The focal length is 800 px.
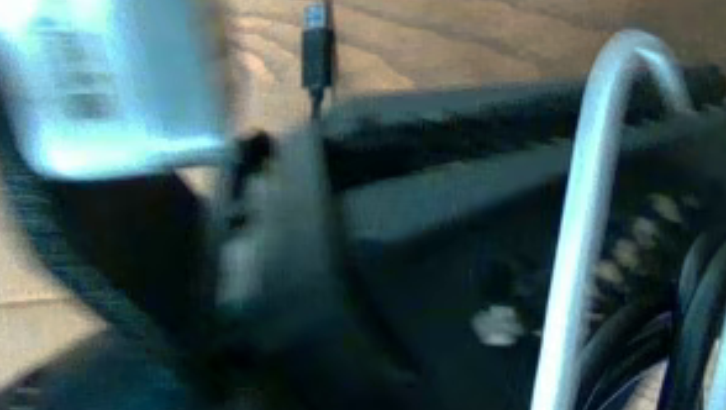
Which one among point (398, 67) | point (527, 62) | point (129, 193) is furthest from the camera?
point (398, 67)

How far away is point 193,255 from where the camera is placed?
0.14 metres

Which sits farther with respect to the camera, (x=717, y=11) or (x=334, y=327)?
(x=717, y=11)

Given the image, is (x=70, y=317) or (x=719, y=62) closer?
(x=719, y=62)

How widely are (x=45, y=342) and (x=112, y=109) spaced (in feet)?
2.99

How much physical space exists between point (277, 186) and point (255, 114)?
13.92 inches

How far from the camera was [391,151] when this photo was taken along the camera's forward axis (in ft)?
0.51

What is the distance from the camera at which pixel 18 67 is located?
0.10 meters

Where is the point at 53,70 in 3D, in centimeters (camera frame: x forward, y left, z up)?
(10.5, 3.6, 1.6)

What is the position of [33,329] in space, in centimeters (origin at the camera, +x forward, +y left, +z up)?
(93.8, 35.6, -14.0)

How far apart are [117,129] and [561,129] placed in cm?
7.4

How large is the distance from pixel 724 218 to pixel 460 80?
170 mm

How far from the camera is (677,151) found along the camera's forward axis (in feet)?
0.41

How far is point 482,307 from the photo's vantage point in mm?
117

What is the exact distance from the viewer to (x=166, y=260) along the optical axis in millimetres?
129

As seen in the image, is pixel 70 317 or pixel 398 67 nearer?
pixel 398 67

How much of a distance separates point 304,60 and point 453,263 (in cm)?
30.3

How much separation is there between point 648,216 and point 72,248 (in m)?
0.08

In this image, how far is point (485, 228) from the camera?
0.12 metres

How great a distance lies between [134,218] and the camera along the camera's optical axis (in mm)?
124

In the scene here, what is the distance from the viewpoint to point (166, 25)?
10.4 centimetres

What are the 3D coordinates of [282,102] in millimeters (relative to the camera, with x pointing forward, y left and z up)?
(453, 41, 54)

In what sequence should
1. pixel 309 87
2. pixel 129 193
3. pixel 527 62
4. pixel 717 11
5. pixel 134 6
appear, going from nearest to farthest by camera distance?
pixel 134 6 < pixel 129 193 < pixel 717 11 < pixel 527 62 < pixel 309 87
